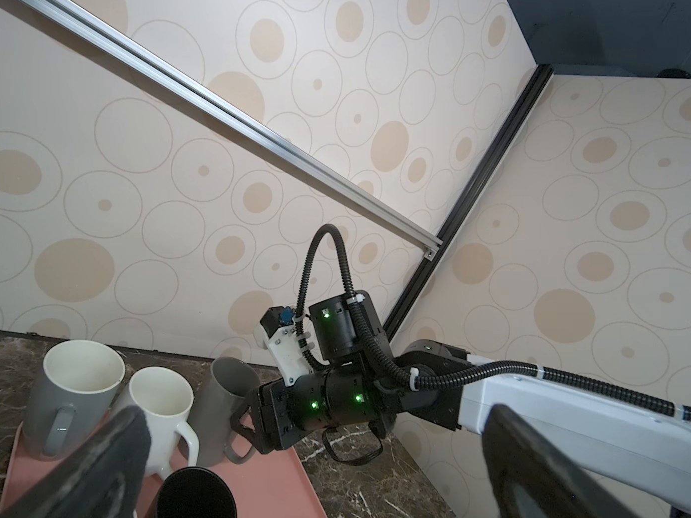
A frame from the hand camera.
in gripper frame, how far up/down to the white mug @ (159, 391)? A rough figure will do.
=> You'd move 11 inches down.
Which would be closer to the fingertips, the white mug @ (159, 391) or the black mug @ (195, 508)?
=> My pick is the black mug.
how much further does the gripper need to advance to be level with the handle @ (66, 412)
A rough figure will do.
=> Approx. 6 inches.
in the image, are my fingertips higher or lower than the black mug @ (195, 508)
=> In the image, the fingertips appear higher than the black mug @ (195, 508).
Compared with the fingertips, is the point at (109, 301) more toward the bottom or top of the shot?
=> The point at (109, 301) is closer to the top edge than the fingertips.
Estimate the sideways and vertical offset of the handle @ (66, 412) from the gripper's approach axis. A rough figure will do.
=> The gripper should go 9 inches left and 8 inches down.
